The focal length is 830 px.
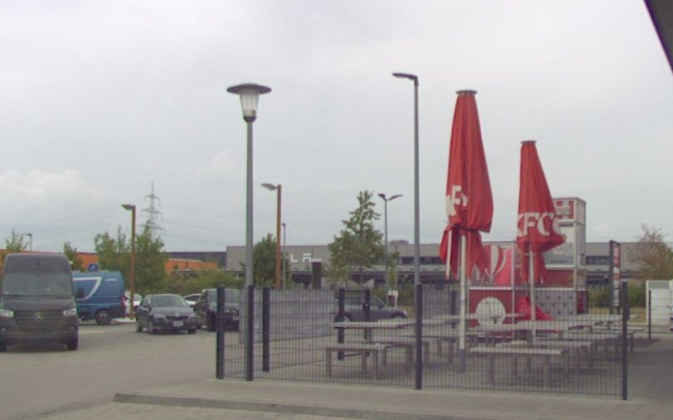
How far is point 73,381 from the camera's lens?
42.0 ft

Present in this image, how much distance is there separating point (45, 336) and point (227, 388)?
41.4 feet

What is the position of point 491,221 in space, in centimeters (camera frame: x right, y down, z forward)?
(239, 17, 1257)

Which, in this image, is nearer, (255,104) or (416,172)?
(255,104)

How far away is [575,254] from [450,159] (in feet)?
34.1

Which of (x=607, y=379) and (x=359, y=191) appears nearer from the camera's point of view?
(x=607, y=379)

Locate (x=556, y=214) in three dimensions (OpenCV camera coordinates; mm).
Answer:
(4429, 98, 16421)

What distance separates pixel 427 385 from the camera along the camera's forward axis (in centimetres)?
1027

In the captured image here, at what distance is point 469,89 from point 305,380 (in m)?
4.98

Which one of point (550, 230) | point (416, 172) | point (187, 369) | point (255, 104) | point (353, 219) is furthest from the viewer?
point (353, 219)

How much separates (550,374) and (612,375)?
2.87ft

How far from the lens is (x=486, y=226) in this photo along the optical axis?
41.0ft

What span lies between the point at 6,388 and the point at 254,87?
5475mm

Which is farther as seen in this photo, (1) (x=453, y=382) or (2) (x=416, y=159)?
(2) (x=416, y=159)

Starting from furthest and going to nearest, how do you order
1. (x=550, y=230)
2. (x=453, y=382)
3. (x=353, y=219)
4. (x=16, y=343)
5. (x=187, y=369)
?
(x=353, y=219)
(x=16, y=343)
(x=550, y=230)
(x=187, y=369)
(x=453, y=382)

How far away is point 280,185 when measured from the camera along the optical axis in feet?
115

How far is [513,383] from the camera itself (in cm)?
1040

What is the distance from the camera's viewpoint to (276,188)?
35205 mm

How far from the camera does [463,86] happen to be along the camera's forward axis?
12519 millimetres

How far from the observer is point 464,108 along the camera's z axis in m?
12.5

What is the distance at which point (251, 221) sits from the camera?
38.5 feet

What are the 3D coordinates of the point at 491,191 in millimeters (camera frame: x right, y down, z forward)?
(2410, -274, 12684)

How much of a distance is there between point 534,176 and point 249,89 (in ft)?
23.2
